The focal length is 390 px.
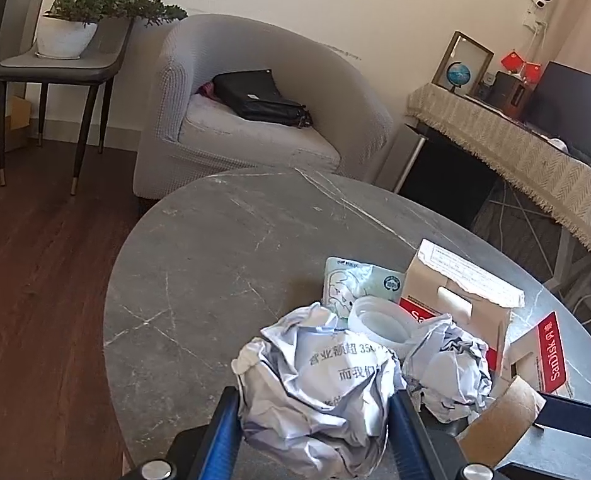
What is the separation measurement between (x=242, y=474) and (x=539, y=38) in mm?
2166

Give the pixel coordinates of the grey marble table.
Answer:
(224,261)

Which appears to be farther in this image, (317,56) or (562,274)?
(317,56)

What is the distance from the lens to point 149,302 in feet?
0.60

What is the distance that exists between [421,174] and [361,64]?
21.79 inches

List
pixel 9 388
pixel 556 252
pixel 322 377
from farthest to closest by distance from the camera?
pixel 556 252 → pixel 9 388 → pixel 322 377

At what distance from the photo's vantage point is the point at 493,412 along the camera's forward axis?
138 mm

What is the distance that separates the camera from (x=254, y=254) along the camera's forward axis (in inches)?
9.89

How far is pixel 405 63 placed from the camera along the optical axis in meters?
1.59

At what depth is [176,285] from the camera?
0.20m

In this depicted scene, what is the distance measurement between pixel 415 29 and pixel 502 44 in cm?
48.4

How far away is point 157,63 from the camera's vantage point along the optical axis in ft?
2.87

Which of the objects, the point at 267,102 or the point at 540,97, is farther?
the point at 540,97

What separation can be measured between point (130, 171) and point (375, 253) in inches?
53.29

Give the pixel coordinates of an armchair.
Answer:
(256, 135)

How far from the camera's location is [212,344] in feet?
0.57

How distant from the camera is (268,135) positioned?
1.08m

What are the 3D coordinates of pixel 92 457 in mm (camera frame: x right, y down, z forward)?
(-358, 356, 519)

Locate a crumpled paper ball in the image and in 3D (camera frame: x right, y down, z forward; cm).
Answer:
(319, 399), at (0.6, 4.3, 9.9)

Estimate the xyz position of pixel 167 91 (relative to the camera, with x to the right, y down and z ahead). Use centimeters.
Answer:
(-32.6, -38.9, 90.5)
